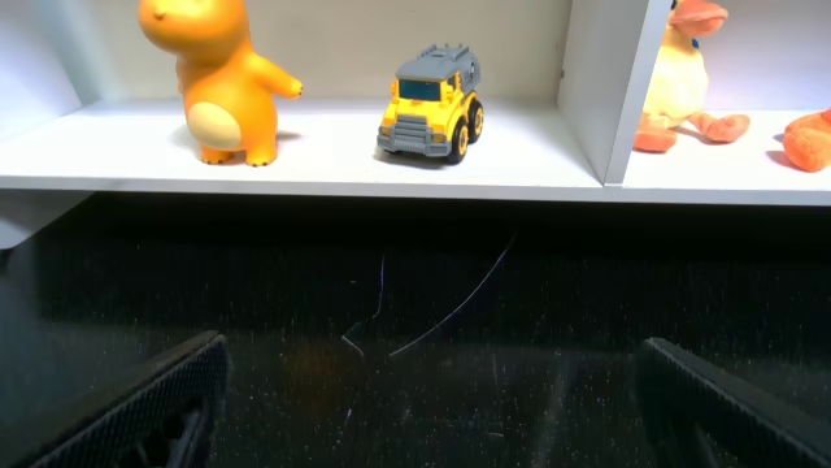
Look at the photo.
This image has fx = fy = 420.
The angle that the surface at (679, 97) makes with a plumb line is 12 deg.
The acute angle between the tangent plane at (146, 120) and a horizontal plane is 0 deg.
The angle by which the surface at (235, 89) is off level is 78 deg.
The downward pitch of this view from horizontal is 36 deg.
